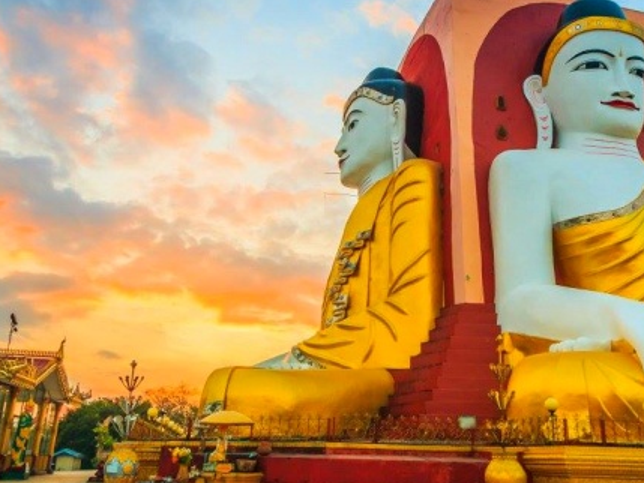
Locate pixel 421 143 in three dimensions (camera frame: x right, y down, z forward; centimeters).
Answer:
(223, -218, 1407)

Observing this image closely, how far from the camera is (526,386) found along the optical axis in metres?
8.05

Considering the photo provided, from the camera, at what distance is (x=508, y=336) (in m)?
8.83

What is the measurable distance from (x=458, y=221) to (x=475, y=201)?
54cm

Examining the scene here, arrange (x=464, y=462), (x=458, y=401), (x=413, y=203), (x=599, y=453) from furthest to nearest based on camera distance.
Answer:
1. (x=413, y=203)
2. (x=458, y=401)
3. (x=464, y=462)
4. (x=599, y=453)

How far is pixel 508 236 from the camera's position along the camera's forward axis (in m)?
10.4

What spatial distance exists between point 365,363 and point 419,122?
5847 millimetres

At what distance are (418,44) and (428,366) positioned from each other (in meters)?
8.11

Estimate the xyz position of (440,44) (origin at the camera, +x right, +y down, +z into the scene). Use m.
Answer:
(2.57, -4.21, 13.53)

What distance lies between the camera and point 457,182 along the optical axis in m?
11.8

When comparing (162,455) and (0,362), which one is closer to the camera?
(162,455)

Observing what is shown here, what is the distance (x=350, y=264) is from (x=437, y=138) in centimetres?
318

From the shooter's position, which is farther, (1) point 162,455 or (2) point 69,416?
(2) point 69,416

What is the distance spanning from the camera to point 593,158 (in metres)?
11.0

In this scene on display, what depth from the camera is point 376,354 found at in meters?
11.2

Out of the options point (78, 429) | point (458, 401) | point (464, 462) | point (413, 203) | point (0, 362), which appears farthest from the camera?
point (78, 429)

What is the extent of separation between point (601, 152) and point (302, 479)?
25.7ft

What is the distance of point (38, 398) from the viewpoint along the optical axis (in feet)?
75.2

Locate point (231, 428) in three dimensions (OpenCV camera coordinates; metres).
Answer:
(-1.34, 2.85, 9.96)

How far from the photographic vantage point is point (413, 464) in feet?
25.4

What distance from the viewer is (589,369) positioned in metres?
7.74

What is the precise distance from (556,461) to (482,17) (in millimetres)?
9757

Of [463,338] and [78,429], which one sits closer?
[463,338]
